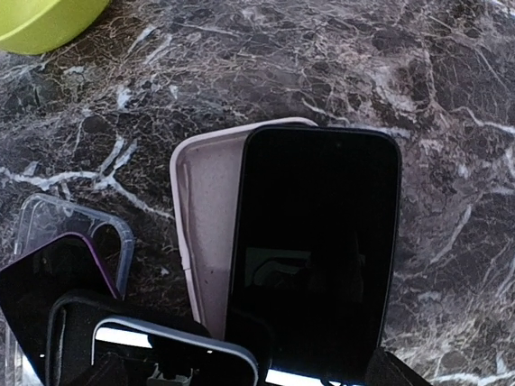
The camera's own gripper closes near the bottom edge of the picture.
Along the line the hand is pointing, how far ahead of the fingertips does the green bowl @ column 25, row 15 lie?

roughly 13.7 centimeters

How far is the black phone case @ column 78, row 311 in front of your fingers, counting only the gripper's forward direction?

roughly 2.3 centimeters

on the wrist cam picture how far up or down is the green bowl from where the fingers aim

up 15.4 centimeters

If you want to line up with the green bowl, is it a left or a right move?

left

what correction lines the end effector up with the black phone case @ column 78, row 311? horizontal and vertical

left 7.2 centimeters, up 0.3 centimeters

